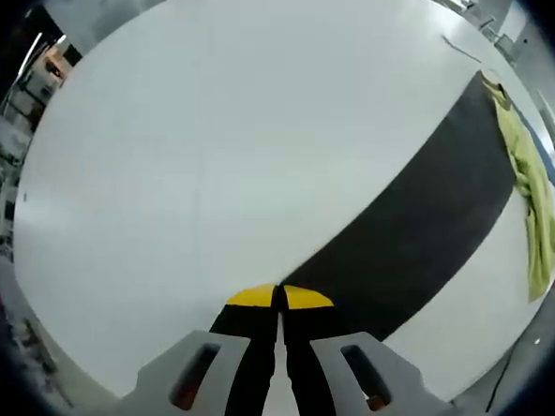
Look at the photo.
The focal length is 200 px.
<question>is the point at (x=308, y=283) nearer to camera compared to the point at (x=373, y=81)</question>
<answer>yes</answer>
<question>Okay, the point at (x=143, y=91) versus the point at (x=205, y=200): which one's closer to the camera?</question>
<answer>the point at (x=205, y=200)</answer>
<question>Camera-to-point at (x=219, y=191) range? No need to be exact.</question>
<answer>14 cm</answer>
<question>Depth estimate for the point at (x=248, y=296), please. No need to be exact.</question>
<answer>10 cm</answer>
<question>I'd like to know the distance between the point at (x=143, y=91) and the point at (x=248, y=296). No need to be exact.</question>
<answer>26 cm</answer>
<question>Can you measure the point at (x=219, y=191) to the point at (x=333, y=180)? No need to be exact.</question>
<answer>8 cm</answer>
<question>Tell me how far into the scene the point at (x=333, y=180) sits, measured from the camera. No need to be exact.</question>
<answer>13 cm</answer>
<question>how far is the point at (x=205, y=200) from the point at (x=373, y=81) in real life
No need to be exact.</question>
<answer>19 cm</answer>
